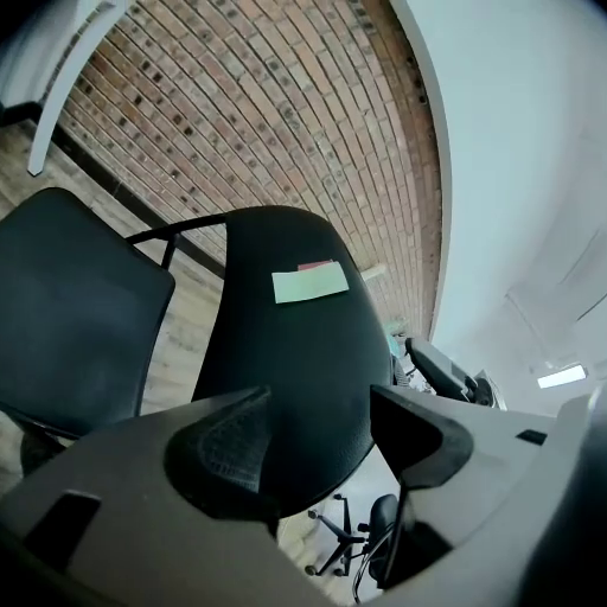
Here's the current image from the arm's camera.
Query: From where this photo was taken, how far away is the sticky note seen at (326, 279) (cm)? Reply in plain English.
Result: In this image, the depth of the sticky note seen at (326, 279) is roughly 18 cm.
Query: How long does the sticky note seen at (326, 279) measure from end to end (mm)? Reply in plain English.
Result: Measured end to end, the sticky note seen at (326, 279) is approximately 74 mm.
